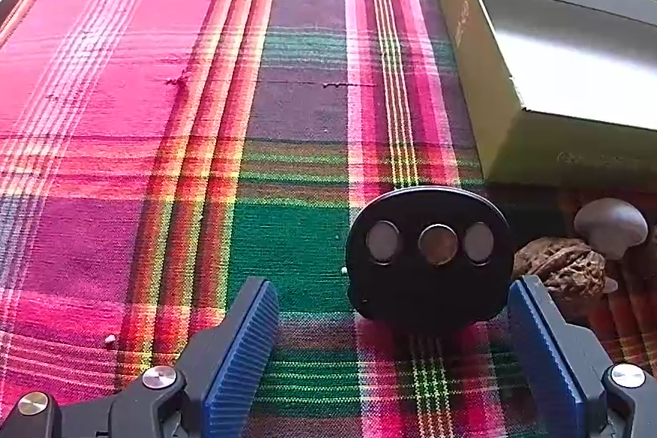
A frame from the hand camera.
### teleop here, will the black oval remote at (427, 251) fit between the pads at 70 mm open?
Yes.

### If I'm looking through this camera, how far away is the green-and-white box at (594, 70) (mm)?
221 mm.

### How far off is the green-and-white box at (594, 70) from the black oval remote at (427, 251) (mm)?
160 mm.

